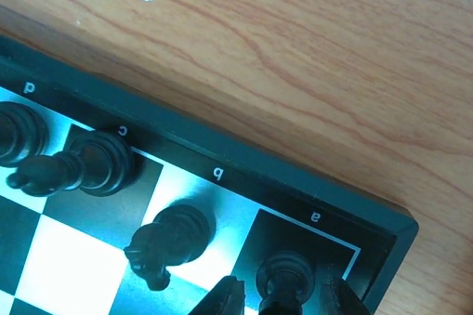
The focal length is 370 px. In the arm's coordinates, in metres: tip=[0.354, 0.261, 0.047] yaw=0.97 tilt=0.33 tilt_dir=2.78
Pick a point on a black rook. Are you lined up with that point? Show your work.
Black rook: at (284, 305)
Going straight down, the gripper lands at: (285, 297)
Error right in the image ≈ 0.001 m
Error up in the image ≈ 0.003 m
Image right, in the arm's axes = (cos(yaw), sin(yaw)) = (cos(0.97), sin(0.97)) = (0.565, 0.825)
Image up, in the arm's axes = (-sin(yaw), cos(yaw)) = (-0.825, 0.565)
Move = error right * image right + error up * image up = 0.001 * (0.565, 0.825) + 0.003 * (-0.825, 0.565) = (-0.002, 0.003) m
New position = tip + move = (0.354, 0.261) + (-0.002, 0.003) = (0.352, 0.264) m
Length of the move = sqrt((-0.002)^2 + 0.003^2) = 0.004 m
Lined up (within 0.02 m)? 0.004 < 0.02, so yes
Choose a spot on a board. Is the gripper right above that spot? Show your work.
Board: at (262, 190)
Going straight down, the gripper lands at: (285, 297)
Error right in the image ≈ -0.008 m
Error up in the image ≈ 0.026 m
Image right, in the arm's axes = (cos(yaw), sin(yaw)) = (cos(0.97), sin(0.97)) = (0.565, 0.825)
Image up, in the arm's axes = (-sin(yaw), cos(yaw)) = (-0.825, 0.565)
Move = error right * image right + error up * image up = -0.008 * (0.565, 0.825) + 0.026 * (-0.825, 0.565) = (-0.026, 0.008) m
New position = tip + move = (0.354, 0.261) + (-0.026, 0.008) = (0.328, 0.269) m
Length of the move = sqrt((-0.026)^2 + 0.008^2) = 0.027 m
Lined up (within 0.02 m)? 0.027 >= 0.02, so no
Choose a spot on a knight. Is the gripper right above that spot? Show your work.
Knight: at (164, 243)
Going straight down, the gripper lands at: (285, 297)
Error right in the image ≈ -0.029 m
Error up in the image ≈ 0.016 m
Image right, in the arm's axes = (cos(yaw), sin(yaw)) = (cos(0.97), sin(0.97)) = (0.565, 0.825)
Image up, in the arm's axes = (-sin(yaw), cos(yaw)) = (-0.825, 0.565)
Move = error right * image right + error up * image up = -0.029 * (0.565, 0.825) + 0.016 * (-0.825, 0.565) = (-0.030, -0.015) m
New position = tip + move = (0.354, 0.261) + (-0.030, -0.015) = (0.324, 0.246) m
Length of the move = sqrt((-0.030)^2 + (-0.015)^2) = 0.034 m
Lined up (within 0.02 m)? 0.034 >= 0.02, so no
